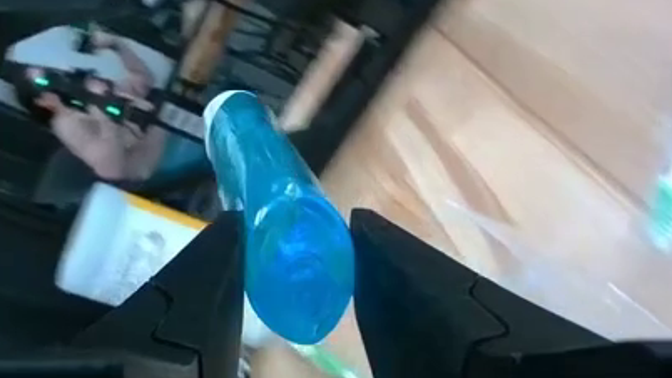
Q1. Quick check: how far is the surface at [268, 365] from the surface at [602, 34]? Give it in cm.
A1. 40.2 cm

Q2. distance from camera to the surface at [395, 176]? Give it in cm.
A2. 48.1 cm

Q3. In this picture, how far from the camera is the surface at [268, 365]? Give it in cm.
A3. 54.6 cm

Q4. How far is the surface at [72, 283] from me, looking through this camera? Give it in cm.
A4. 47.6 cm

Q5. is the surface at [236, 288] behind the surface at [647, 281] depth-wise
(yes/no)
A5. No

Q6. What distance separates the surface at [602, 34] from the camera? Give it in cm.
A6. 35.0 cm

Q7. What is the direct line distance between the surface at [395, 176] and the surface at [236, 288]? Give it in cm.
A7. 41.2 cm

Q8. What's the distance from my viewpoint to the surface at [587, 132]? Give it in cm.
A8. 33.7 cm

